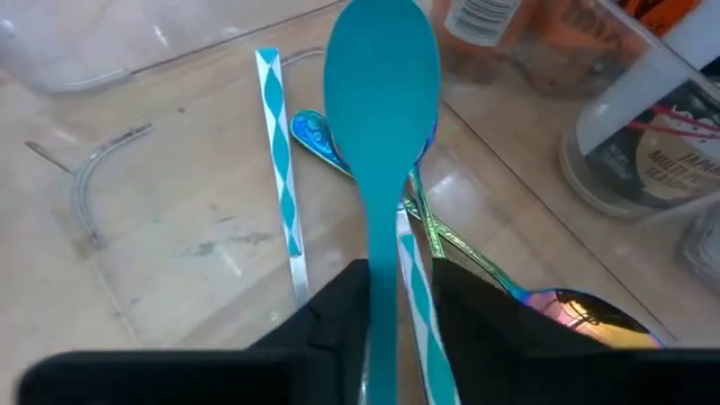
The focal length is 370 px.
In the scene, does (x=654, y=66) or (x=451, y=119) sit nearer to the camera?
(x=654, y=66)

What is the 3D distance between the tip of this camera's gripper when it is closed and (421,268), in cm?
3.6

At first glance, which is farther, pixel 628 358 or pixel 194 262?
pixel 194 262

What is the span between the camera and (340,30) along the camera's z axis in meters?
0.102

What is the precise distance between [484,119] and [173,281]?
15.8 centimetres

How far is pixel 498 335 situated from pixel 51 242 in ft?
0.525

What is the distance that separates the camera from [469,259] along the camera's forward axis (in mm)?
154

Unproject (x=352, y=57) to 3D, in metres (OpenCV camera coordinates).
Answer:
(-0.003, -0.042, 0.102)

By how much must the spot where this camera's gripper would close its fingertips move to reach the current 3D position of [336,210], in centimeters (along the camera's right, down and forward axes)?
(-2.1, -1.7, 4.6)

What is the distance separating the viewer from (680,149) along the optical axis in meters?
0.125

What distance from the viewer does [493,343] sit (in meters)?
0.067

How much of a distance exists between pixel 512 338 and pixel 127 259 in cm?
13.9

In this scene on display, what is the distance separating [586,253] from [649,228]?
38 millimetres

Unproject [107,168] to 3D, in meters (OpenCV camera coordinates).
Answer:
(-0.106, -0.016, 0.150)

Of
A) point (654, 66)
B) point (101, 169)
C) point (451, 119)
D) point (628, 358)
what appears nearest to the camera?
point (628, 358)

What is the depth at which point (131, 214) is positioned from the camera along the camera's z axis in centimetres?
14.5

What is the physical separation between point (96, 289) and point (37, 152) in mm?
66

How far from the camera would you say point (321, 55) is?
185mm

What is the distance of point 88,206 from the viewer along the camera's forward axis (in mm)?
143

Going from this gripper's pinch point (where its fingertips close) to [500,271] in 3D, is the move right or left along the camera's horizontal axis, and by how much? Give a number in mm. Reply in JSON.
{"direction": "right", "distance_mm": 47}

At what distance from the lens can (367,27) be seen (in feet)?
0.331

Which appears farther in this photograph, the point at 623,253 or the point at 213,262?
the point at 623,253

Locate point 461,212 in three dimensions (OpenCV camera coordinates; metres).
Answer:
(0.044, 0.002, 0.163)

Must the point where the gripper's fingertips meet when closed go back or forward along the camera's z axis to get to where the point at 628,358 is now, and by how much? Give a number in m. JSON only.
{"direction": "back", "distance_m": 0.072}

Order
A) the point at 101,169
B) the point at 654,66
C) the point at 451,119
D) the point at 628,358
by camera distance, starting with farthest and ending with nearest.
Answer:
the point at 451,119, the point at 101,169, the point at 654,66, the point at 628,358

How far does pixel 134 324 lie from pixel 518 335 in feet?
0.428

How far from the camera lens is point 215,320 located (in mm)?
134
